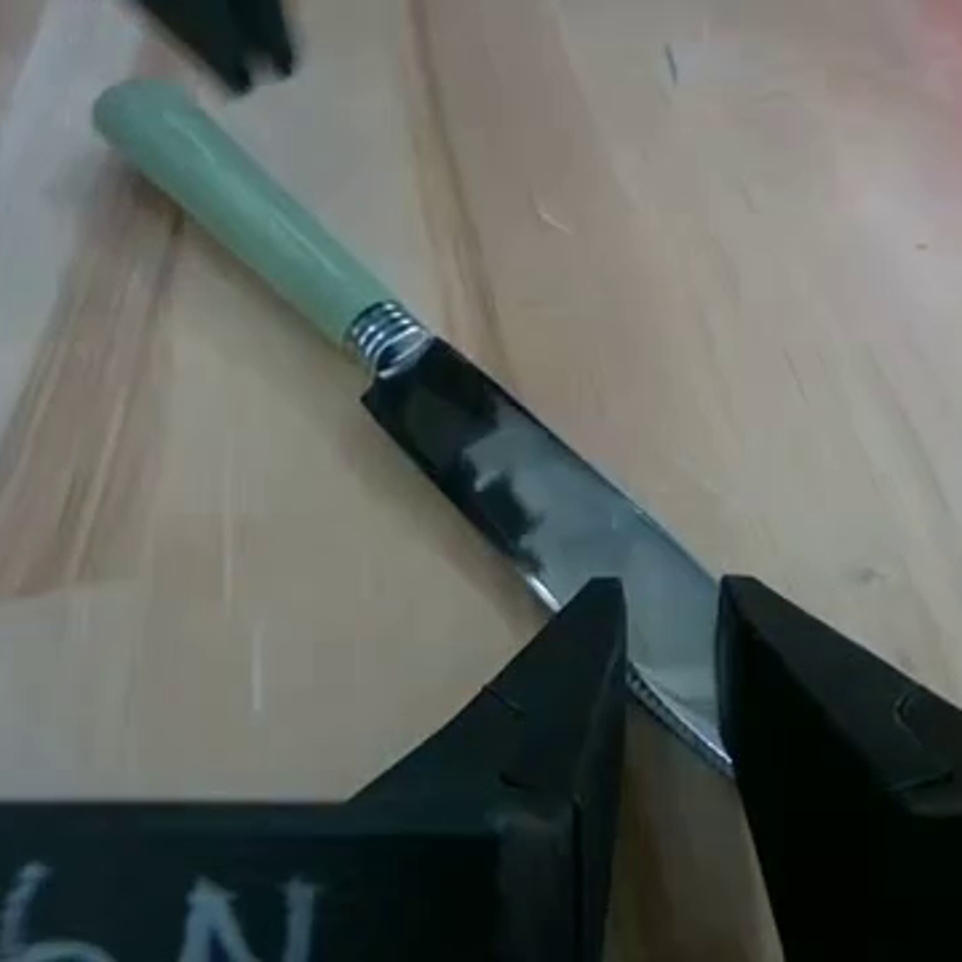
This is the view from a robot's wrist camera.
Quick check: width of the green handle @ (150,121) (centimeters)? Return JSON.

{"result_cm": 1.4}

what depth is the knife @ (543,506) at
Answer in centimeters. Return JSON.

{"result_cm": 11.8}

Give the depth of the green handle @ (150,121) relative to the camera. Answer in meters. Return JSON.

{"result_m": 0.153}

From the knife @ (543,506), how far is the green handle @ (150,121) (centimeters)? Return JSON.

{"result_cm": 10.5}

